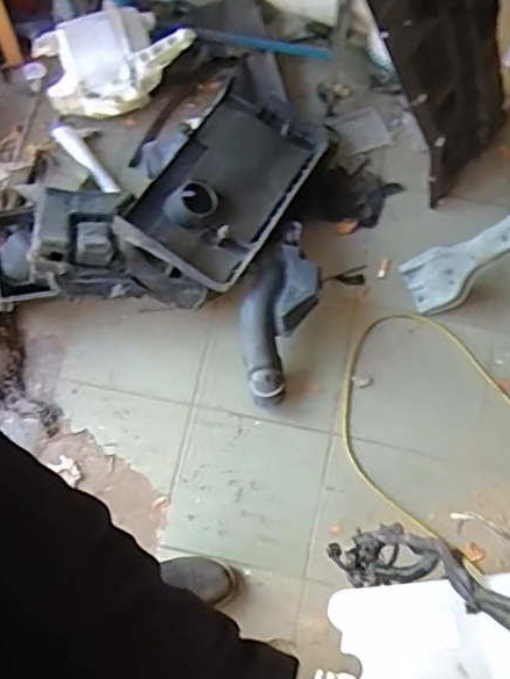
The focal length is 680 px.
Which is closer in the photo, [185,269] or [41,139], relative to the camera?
[185,269]

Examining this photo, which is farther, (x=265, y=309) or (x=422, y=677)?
(x=265, y=309)

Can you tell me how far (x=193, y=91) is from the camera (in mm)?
1650

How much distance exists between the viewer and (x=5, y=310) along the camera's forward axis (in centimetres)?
142.5

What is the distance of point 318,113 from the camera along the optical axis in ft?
5.424

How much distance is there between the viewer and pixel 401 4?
1.144 m

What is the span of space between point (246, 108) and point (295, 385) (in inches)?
25.75

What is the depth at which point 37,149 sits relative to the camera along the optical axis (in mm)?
1615

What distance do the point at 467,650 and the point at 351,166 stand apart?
123.2 centimetres

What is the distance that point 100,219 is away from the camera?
1.438 metres

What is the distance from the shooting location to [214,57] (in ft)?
5.382

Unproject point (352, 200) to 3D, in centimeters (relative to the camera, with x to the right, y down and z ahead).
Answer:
(21.8, -31.1, 157.1)

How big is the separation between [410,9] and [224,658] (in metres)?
1.133

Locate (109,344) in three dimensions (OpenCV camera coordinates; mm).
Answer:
(-316, 12, 1481)

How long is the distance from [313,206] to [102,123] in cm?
53.4

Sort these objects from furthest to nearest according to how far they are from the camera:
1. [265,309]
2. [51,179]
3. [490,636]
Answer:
[51,179] → [265,309] → [490,636]

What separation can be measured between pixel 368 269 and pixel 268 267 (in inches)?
9.23

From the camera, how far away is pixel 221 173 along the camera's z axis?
1.483 metres

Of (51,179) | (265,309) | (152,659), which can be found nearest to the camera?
(152,659)

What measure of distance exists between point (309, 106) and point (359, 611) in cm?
131.0

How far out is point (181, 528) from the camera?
4.468 ft

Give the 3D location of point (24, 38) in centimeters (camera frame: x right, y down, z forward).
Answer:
(-55.7, -72.2, 169.7)

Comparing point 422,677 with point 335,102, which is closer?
point 422,677
